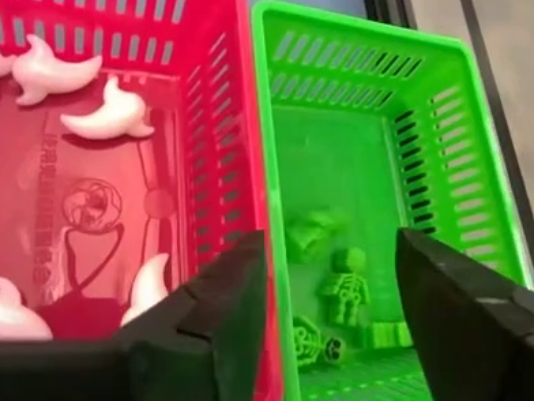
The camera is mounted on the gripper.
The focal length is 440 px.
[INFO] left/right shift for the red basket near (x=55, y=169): left by 0.098m
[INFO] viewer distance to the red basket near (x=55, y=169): 0.169m
